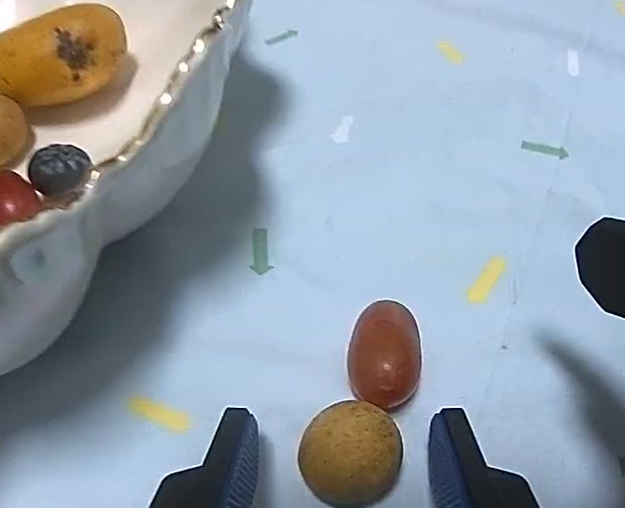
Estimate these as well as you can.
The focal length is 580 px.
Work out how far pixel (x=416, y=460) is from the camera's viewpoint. About 12.4 cm.
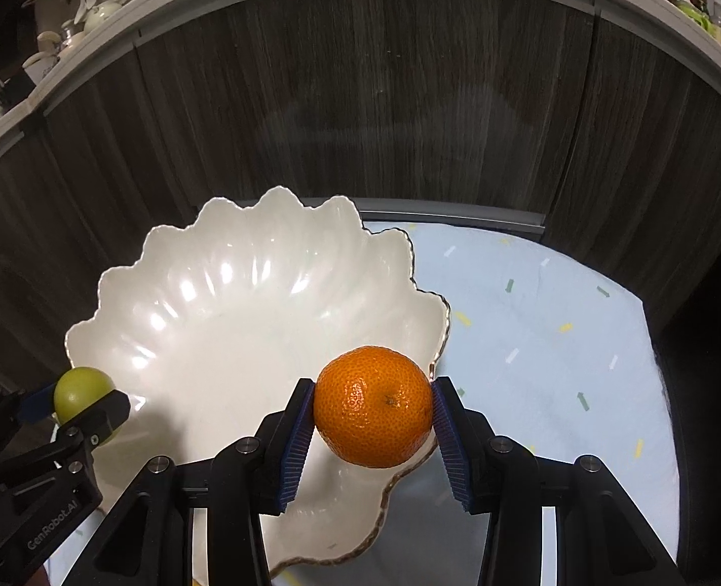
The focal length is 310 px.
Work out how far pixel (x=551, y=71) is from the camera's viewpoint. About 23.9 cm.
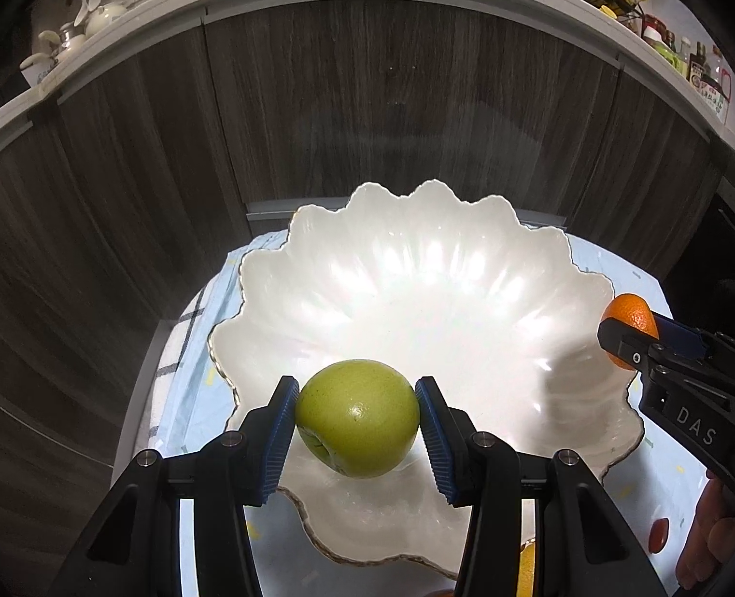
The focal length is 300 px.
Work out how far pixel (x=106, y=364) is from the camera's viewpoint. About 47.1 cm.
